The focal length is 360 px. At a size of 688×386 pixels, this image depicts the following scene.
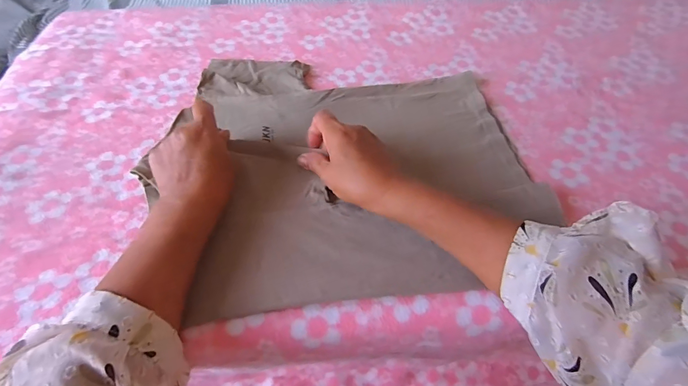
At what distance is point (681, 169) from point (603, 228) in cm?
25.5

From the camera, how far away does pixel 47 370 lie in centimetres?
23.5

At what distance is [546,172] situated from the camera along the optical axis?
426 mm

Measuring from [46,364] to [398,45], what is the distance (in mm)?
581

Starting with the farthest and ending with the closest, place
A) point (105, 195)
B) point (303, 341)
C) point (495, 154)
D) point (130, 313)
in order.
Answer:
point (495, 154)
point (105, 195)
point (303, 341)
point (130, 313)

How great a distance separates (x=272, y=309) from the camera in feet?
1.03

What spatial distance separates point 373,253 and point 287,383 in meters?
0.27

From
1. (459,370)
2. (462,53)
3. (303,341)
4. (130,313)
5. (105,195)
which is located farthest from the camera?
(462,53)

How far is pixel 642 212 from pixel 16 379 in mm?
463

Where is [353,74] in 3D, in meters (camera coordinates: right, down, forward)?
(0.014, -0.181, 0.547)

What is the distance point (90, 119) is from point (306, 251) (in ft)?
1.18

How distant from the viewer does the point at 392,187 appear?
330 mm

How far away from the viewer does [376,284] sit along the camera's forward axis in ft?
1.07

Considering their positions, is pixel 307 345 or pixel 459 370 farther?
pixel 459 370

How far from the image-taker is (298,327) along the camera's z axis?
30.9cm

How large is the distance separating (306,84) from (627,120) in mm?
446

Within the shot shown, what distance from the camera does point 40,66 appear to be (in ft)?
1.79

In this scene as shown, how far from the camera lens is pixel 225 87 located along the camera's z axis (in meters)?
0.51

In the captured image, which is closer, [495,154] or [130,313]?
[130,313]

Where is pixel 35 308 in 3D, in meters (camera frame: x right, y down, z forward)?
(-0.271, 0.101, 0.316)

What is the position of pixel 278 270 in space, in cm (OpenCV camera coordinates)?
(-6.1, 7.2, 33.4)

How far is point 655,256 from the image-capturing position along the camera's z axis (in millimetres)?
275
